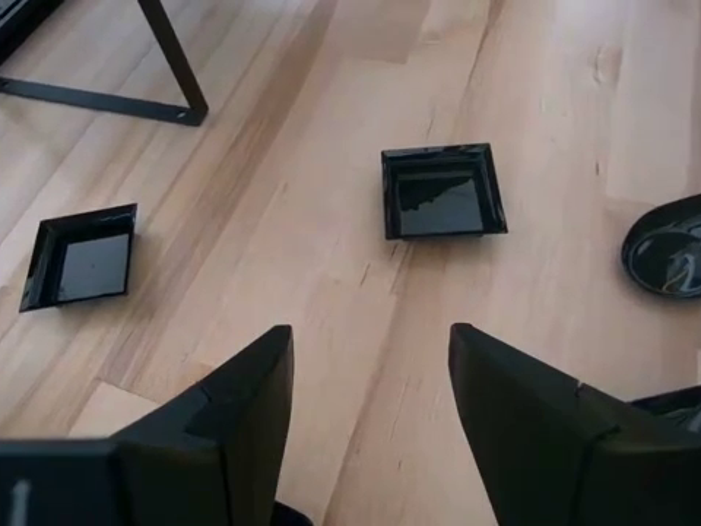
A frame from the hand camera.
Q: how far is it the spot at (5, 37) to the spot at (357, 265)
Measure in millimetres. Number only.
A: 384
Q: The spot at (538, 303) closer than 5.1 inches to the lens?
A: no
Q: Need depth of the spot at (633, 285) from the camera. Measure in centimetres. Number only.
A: 24.0
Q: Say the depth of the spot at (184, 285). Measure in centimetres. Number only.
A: 26.5
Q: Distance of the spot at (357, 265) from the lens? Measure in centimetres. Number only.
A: 26.1
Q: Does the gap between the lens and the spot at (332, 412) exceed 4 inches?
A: yes
